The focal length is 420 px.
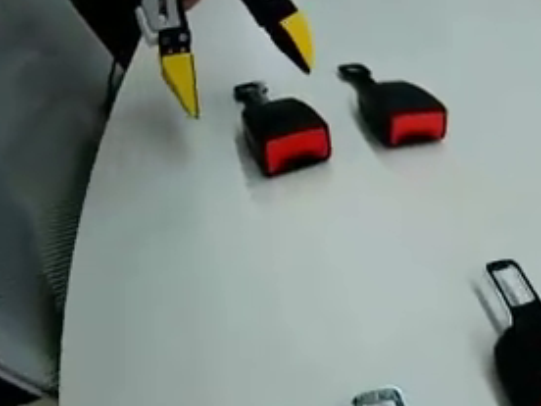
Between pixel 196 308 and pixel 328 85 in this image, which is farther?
pixel 328 85

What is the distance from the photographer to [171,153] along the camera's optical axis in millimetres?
337

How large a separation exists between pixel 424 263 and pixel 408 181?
0.254 ft

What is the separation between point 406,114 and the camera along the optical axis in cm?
28.7

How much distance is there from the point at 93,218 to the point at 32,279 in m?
0.07

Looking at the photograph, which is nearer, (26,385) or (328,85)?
(26,385)

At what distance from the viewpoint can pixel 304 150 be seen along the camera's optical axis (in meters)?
0.28

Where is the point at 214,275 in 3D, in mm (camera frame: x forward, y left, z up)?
(230, 32, -39)

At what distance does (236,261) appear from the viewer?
0.774 ft

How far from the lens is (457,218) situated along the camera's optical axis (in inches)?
9.60

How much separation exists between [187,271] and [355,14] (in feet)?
1.65

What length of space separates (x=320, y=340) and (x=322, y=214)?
9.0 cm

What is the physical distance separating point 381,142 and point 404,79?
0.14 m

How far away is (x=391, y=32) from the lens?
51.0cm

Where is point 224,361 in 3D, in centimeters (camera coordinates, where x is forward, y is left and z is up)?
(18.7, 2.4, -7.3)

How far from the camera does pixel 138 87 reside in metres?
0.46

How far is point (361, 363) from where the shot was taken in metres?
0.18

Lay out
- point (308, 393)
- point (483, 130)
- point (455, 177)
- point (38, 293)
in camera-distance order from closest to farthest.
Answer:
1. point (308, 393)
2. point (38, 293)
3. point (455, 177)
4. point (483, 130)

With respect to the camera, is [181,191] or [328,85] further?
[328,85]

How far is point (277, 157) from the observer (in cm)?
27.8

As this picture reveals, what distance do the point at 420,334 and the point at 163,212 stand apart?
0.18 meters

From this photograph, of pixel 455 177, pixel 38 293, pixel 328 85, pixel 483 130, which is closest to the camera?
pixel 38 293

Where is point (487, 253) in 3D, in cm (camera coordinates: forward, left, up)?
(21.8, -12.6, -2.6)
